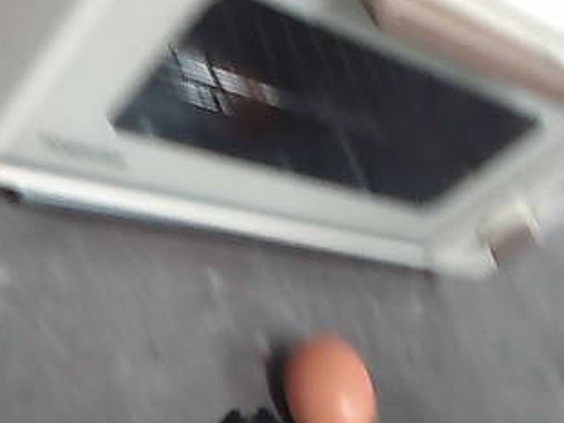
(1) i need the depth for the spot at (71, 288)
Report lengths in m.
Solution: 0.376 m
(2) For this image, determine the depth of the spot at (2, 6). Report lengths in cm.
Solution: 33.9 cm
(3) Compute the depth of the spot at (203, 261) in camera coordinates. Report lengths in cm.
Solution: 44.7 cm
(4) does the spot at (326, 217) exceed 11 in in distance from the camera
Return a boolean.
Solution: true
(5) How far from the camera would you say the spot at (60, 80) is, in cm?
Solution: 31.2 cm
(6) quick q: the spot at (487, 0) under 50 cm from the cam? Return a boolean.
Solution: true
